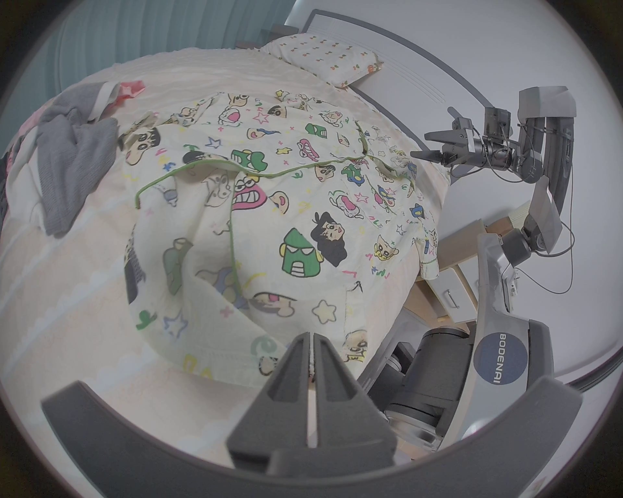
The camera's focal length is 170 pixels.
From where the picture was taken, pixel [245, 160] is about 0.185 meters away.
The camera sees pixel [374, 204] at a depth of 0.259 meters.
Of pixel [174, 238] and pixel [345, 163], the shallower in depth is pixel [174, 238].
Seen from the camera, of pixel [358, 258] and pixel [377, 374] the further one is pixel [377, 374].
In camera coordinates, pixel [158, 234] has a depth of 0.099 meters.
